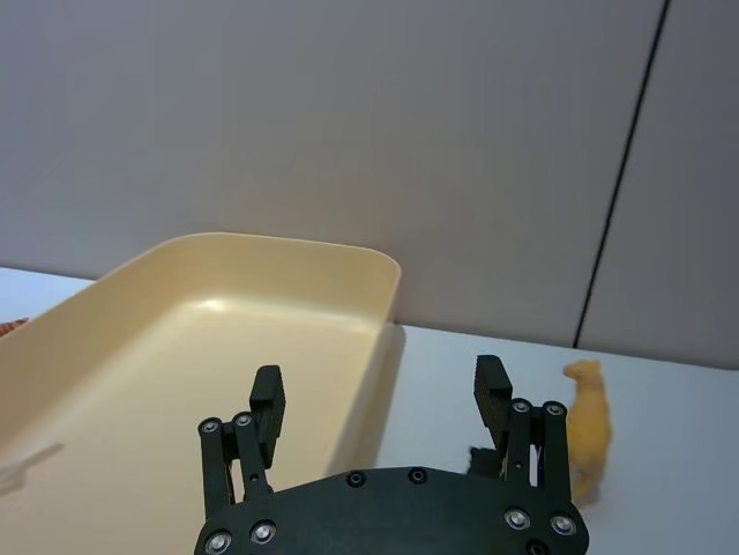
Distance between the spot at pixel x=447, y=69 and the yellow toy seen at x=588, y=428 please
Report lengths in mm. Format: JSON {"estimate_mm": 297}
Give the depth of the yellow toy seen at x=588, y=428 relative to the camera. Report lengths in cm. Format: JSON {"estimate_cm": 29.1}
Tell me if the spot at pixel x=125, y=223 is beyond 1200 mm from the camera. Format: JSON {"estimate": false}
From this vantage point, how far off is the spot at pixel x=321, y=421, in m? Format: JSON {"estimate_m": 0.364}
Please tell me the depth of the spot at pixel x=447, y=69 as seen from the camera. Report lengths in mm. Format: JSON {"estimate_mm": 382}
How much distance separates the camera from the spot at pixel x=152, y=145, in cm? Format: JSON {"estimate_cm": 46.2}
